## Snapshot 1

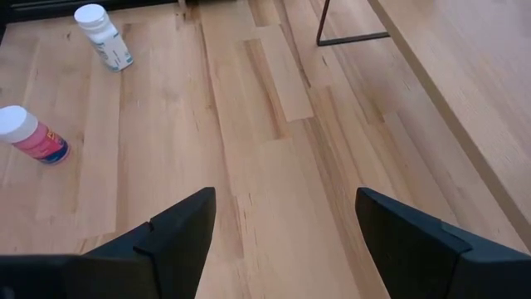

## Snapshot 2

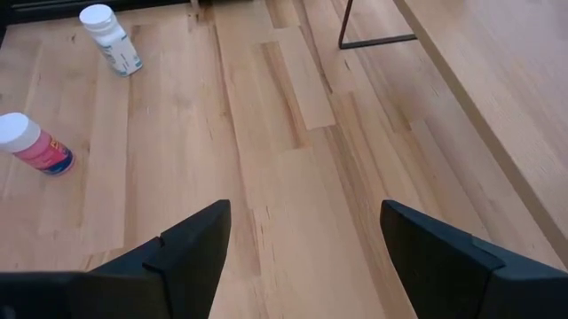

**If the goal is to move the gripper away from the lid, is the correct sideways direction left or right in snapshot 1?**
Right

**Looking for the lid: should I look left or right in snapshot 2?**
Left

